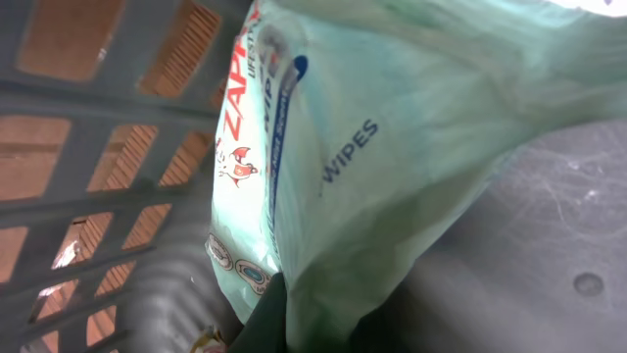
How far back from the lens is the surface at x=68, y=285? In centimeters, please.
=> 11.8 cm.
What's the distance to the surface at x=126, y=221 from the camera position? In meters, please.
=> I'd estimate 0.115 m.
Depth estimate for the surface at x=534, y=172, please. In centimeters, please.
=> Estimated at 9.1 cm.
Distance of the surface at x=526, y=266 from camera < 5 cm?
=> nope
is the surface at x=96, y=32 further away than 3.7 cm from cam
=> yep
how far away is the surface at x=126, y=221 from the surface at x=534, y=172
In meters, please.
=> Estimated: 0.135 m.
